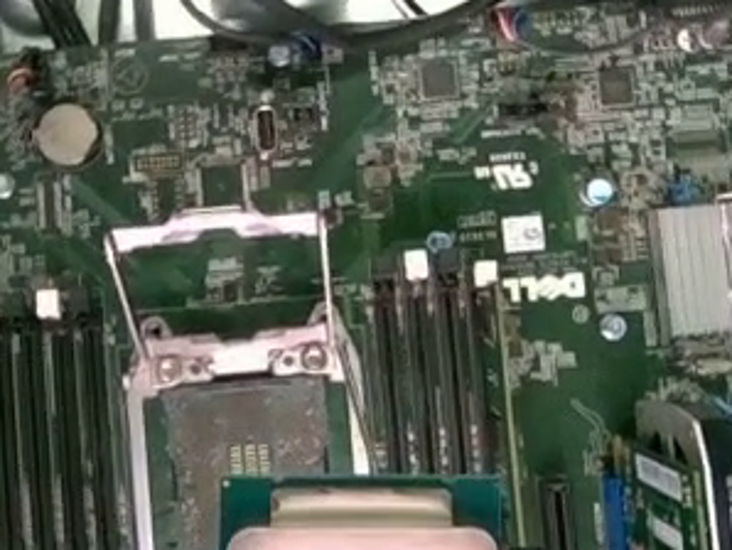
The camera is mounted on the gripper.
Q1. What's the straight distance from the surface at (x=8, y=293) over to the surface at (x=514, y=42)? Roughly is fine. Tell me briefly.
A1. About 18 centimeters.

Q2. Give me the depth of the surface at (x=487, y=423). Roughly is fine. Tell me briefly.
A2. Somewhere near 32 centimeters.

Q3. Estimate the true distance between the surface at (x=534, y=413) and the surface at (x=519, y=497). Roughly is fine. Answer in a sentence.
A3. I'd say 3 centimeters.

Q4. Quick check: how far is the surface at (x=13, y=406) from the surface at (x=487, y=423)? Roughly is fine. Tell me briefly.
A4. Just about 15 centimeters.

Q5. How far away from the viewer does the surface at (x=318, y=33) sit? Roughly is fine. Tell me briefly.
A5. About 29 centimeters.

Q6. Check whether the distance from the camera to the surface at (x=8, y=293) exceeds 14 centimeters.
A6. yep

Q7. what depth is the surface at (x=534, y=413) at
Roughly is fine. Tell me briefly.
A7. Close to 32 centimeters.

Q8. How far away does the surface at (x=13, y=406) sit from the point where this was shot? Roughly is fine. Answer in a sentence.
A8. That's 31 centimeters.

